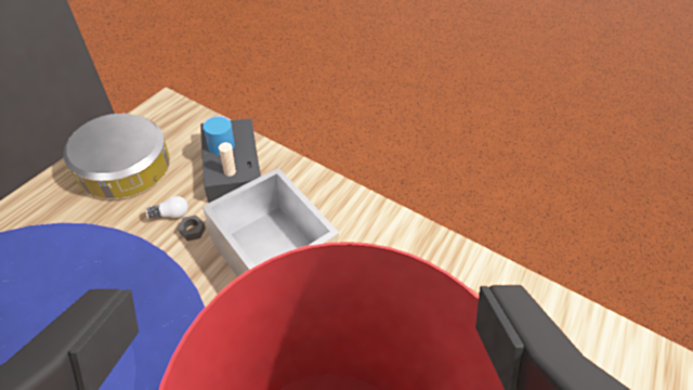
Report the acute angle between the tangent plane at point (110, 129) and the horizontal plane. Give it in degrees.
0

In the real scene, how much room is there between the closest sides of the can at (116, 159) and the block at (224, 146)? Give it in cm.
3

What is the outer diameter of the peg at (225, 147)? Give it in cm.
1

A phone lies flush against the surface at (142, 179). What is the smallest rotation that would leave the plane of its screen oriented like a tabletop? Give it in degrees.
90

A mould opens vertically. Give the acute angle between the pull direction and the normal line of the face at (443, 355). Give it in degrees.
89

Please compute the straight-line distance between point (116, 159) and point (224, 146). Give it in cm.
10

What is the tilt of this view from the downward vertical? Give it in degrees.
39

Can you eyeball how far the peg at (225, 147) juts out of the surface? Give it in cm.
3

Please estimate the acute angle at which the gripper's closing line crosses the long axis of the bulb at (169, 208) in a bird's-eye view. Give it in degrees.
18

